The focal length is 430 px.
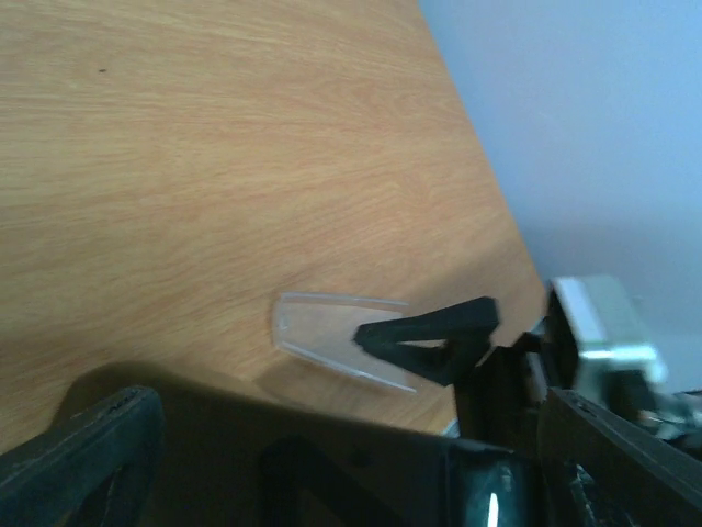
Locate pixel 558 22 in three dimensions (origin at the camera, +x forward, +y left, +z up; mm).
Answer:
(604, -300, 338)

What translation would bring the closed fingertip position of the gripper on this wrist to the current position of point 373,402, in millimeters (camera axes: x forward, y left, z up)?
(243, -20, -78)

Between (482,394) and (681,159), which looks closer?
(482,394)

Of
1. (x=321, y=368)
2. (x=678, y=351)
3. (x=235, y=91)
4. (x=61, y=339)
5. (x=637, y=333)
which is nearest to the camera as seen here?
(x=637, y=333)

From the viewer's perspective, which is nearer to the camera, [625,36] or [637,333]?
[637,333]

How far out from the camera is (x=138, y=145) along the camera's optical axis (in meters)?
0.269

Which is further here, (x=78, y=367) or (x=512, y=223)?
(x=512, y=223)

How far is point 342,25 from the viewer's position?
49.6cm

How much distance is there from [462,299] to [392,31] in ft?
1.241

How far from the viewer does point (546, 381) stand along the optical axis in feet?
0.688

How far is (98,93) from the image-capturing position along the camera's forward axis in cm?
26.1

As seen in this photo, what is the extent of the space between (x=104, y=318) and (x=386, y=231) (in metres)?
0.266

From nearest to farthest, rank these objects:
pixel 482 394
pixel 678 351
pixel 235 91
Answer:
1. pixel 482 394
2. pixel 235 91
3. pixel 678 351

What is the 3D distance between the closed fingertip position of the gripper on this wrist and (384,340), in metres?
0.142

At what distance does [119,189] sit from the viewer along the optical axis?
25.1 centimetres

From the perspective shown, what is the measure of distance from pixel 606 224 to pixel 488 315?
0.502 meters

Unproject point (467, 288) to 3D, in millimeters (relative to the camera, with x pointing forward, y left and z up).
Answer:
(501, -140, -32)

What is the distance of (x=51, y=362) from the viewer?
20.2 cm

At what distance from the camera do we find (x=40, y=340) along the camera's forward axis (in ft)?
0.660

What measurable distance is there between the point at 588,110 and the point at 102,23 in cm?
60.3

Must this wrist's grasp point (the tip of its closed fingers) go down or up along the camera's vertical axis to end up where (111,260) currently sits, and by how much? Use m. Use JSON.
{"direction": "up", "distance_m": 0.034}

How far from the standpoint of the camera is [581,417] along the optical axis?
78 millimetres

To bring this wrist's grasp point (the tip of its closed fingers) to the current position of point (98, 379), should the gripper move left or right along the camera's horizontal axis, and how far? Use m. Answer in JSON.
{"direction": "left", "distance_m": 0.120}

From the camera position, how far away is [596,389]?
15.4cm

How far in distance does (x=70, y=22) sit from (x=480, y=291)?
45.9 centimetres

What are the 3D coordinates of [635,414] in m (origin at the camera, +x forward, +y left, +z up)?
(0.143, -0.097, -0.052)

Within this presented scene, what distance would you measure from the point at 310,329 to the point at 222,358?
0.075 metres
